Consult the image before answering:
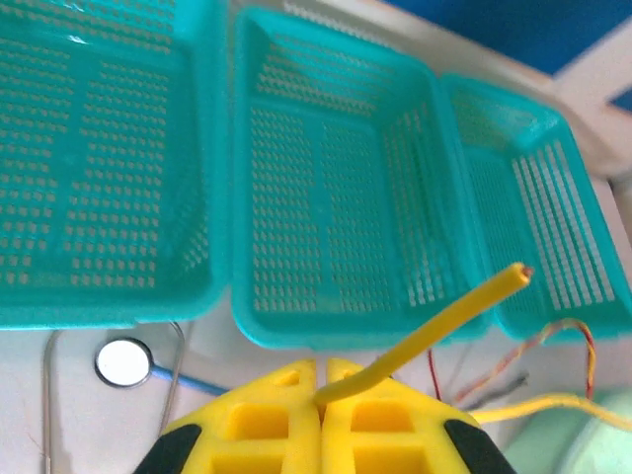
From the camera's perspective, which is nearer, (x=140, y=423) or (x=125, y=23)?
(x=140, y=423)

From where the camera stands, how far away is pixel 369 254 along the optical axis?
1.569ft

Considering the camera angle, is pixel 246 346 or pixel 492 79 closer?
pixel 246 346

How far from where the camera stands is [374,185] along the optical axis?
1.708 ft

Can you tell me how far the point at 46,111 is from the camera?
1.236ft

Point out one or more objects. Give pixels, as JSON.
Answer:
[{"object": "yellow cable", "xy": [444, 320]}]

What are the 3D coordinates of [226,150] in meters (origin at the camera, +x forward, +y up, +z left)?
(0.327, 0.072, 0.076)

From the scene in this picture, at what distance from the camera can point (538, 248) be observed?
1.970 ft

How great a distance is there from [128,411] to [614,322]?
1.880 ft

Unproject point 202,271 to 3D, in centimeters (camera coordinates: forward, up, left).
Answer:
(30.0, -2.7, 8.8)

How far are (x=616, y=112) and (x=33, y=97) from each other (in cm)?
84.3

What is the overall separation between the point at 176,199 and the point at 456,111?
16.15 inches

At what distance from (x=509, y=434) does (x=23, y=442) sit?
1.634ft

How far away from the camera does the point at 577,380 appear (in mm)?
555

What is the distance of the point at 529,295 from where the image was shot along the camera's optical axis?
57.4 centimetres

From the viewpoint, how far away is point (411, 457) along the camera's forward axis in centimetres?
6.0

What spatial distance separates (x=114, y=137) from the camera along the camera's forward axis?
39.7 centimetres

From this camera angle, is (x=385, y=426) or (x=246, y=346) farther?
(x=246, y=346)
